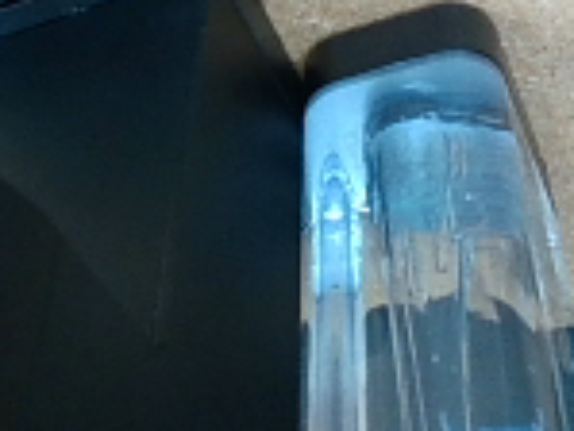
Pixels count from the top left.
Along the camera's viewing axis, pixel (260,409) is 33.8 cm out.
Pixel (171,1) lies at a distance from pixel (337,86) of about 7.8 cm.
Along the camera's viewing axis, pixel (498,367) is 35.7 cm out.
